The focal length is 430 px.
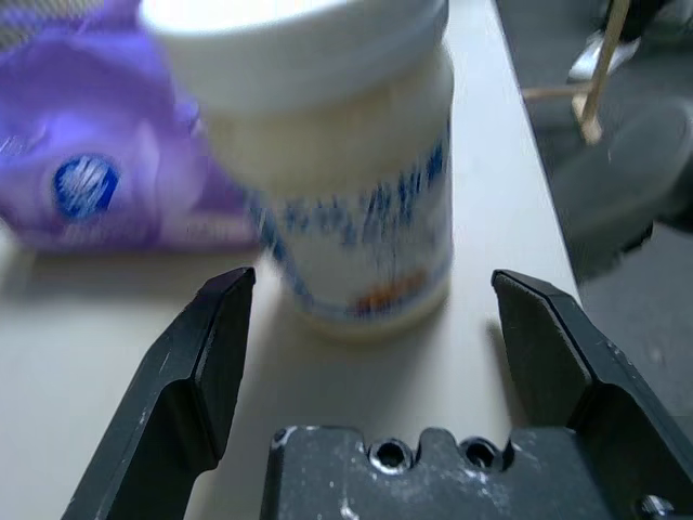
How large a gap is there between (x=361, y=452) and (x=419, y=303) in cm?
6.1

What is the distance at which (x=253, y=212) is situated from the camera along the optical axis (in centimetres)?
9.3

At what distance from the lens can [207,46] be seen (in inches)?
2.46

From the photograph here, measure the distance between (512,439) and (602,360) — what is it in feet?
0.075

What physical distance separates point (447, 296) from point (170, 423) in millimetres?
88

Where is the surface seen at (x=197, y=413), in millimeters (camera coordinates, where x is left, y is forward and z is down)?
(25, 70, 25)

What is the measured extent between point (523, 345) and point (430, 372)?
31mm

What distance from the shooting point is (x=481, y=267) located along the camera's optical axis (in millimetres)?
136

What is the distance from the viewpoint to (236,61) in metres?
0.063

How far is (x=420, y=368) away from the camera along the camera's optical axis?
119 mm

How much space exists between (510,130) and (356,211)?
12.4cm

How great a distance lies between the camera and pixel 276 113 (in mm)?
70

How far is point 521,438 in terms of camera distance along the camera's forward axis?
6.2cm

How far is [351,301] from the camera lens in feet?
0.350

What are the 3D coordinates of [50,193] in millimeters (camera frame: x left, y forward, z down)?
(98, 138, -23)

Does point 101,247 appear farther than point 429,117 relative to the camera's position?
Yes

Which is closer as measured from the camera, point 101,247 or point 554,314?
point 554,314

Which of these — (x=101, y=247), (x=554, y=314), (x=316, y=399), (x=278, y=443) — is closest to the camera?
(x=278, y=443)

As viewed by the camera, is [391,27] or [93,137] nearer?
[391,27]

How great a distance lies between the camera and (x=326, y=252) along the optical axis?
94 millimetres

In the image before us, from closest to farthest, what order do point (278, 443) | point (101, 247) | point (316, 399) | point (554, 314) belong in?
point (278, 443), point (554, 314), point (316, 399), point (101, 247)

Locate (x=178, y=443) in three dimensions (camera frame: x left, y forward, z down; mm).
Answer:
(28, 70, 30)
